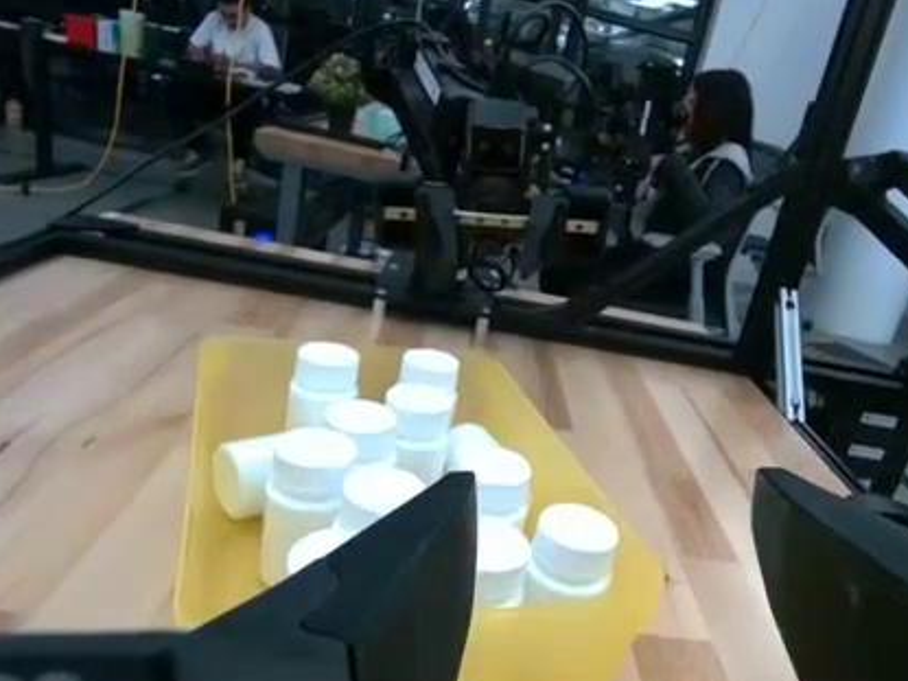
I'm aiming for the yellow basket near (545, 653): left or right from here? I'd say left.
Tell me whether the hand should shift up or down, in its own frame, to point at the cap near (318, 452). In the gripper's own frame, pointing straight at the cap near (318, 452) requires the gripper to move down.
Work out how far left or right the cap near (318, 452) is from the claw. About 11.9 cm to the left, I think.
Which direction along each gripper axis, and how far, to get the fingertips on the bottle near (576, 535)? 0.3 cm to the left, 11.0 cm down and 16.5 cm forward in the gripper frame.
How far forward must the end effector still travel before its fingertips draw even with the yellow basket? Approx. 12.7 cm.
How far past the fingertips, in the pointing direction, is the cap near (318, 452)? Close to 19.0 cm.
